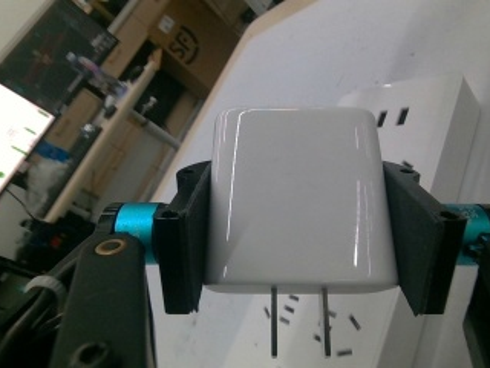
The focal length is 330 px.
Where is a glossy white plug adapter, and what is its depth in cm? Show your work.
Location: (299, 232)
Edges: (212, 200), (385, 200)
Apparent size = 385 - 212 = 173 px
True size ~ 4.0 cm
Depth = focal length * true size / apparent size = 330 * 4.0 / 173 = 7.6 cm
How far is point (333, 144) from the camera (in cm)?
8.3
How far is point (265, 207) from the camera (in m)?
0.08
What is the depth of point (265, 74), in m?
0.44
